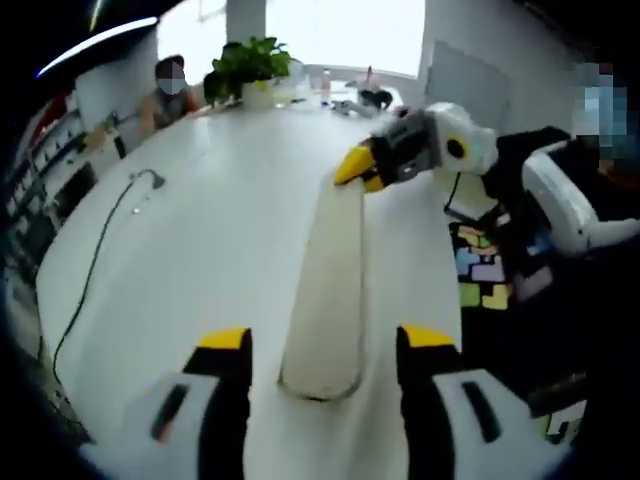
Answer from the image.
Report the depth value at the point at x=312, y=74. 1.929 metres
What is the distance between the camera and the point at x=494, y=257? 0.241 metres
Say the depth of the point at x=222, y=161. 0.422 metres
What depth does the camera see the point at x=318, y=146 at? 0.466 metres
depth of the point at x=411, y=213 0.312 metres
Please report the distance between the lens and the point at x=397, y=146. 0.206 metres
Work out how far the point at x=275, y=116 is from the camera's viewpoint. 0.665 metres
